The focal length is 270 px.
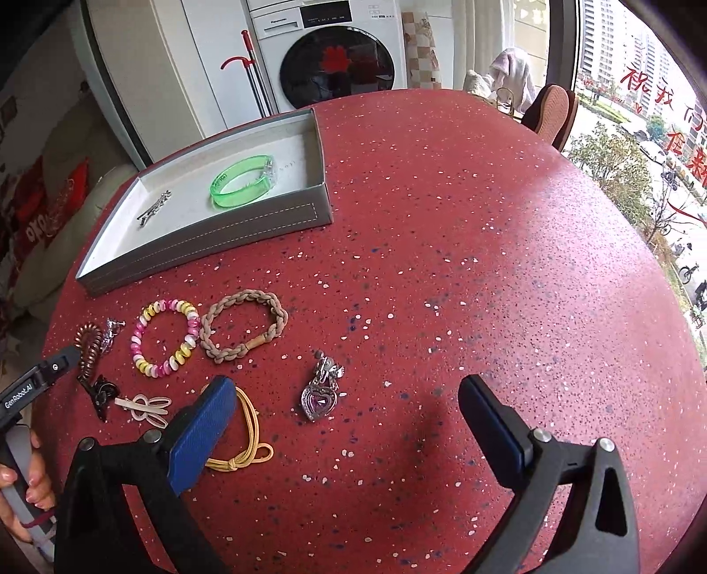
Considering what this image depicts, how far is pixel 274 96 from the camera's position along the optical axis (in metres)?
0.908

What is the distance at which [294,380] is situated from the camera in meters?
0.141

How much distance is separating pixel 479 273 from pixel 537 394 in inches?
3.31

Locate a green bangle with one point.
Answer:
(243, 181)

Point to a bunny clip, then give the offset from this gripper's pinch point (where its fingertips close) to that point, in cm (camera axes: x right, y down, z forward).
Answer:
(144, 406), offset (-13.9, 3.6, 0.9)

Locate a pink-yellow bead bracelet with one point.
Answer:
(166, 338)

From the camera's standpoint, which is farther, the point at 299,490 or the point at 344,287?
the point at 344,287

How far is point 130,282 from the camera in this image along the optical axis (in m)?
0.210

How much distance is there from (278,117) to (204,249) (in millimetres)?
219

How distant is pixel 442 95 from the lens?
1.200ft

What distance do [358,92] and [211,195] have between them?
1095 millimetres

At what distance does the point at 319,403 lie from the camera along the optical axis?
128 mm

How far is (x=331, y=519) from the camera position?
0.325ft

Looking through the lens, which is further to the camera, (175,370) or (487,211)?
(487,211)

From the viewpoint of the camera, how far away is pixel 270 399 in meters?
0.137

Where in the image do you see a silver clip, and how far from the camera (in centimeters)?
(153,208), 26.5 centimeters

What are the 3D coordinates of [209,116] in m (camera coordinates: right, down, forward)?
(-0.564, -0.761, 0.823)

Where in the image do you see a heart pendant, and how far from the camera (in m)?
(321, 395), 0.130 m

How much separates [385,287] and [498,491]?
0.134 m

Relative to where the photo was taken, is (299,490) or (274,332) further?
(274,332)

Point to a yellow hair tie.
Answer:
(248, 437)

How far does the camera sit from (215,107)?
0.891 metres

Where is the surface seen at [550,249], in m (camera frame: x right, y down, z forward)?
(0.155, -0.039, 0.161)
